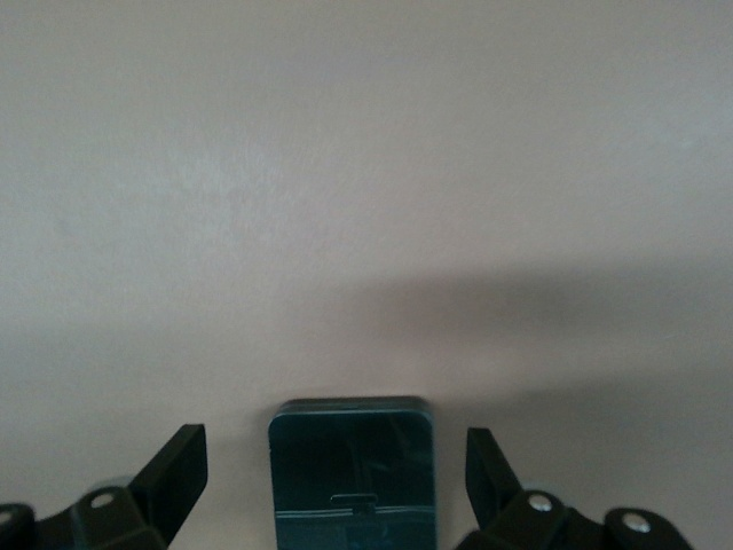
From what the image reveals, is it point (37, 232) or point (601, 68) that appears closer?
point (601, 68)

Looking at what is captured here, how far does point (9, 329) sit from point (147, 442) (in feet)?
0.284

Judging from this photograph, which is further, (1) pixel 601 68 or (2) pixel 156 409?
(2) pixel 156 409

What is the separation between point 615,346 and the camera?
19.4 cm

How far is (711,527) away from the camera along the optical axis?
19.7cm

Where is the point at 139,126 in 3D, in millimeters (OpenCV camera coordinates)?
(-106, -69, 202)

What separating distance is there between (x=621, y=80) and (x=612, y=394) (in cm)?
13.6

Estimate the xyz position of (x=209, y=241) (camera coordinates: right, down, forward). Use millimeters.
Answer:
(-74, -16, 203)

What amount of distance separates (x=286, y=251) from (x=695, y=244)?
0.179 m

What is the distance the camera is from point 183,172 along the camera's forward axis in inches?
7.95

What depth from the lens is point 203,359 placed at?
20.7 cm

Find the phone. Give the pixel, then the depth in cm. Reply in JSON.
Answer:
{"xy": [352, 472], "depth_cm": 19.0}

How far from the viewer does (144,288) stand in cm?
20.7

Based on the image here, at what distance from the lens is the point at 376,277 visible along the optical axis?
0.199 metres

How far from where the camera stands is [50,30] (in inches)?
7.94

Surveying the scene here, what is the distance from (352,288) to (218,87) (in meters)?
0.109

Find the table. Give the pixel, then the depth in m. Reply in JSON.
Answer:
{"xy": [367, 173], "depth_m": 0.197}

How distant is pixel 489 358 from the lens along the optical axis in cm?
19.9
